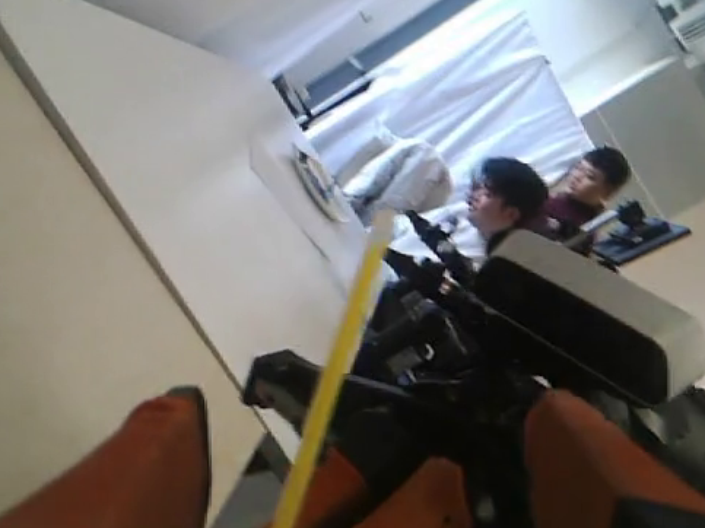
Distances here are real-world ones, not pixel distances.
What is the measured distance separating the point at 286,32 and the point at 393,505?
1840mm

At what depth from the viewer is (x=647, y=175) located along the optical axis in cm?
482.2

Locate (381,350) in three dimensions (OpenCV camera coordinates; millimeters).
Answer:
(60, 179, 1482)

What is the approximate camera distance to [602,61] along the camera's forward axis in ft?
15.679

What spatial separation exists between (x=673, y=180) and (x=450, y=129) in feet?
6.346

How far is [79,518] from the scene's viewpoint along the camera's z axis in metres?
0.077

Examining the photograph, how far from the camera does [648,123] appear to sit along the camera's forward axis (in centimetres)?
480.6

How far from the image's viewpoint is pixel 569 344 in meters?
0.231

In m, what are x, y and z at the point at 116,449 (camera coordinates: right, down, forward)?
(-0.030, 0.024, 0.093)

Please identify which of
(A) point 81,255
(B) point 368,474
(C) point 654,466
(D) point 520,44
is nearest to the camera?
(C) point 654,466

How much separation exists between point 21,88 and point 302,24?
1.237m

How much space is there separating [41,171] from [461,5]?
14.753ft

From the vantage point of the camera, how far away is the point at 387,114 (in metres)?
3.809

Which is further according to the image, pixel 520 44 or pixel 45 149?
pixel 520 44

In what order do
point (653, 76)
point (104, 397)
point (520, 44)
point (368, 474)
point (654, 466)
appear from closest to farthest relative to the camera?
point (654, 466), point (368, 474), point (104, 397), point (520, 44), point (653, 76)

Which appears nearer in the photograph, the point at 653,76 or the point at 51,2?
the point at 51,2

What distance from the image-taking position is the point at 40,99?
811 millimetres

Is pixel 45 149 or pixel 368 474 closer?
pixel 368 474

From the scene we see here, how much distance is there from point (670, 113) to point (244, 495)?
4809 millimetres

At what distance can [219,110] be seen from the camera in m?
1.492

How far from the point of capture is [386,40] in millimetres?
4860

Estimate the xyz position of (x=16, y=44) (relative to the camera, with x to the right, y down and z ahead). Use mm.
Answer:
(-373, -244, 809)

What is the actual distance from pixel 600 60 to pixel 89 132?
4.560 meters
